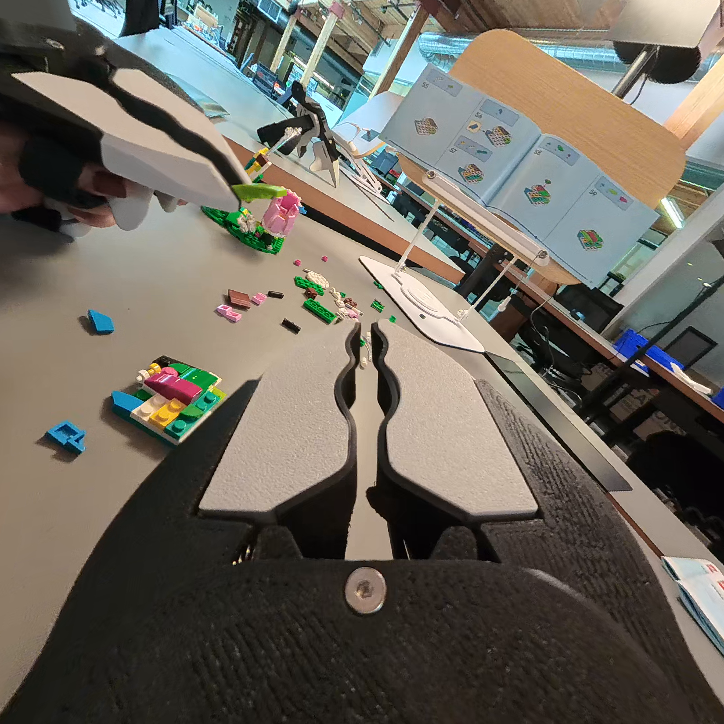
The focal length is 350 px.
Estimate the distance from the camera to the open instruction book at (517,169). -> ~47.3 centimeters
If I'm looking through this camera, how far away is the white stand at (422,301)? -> ~55.6 centimeters
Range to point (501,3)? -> ~456.6 centimeters
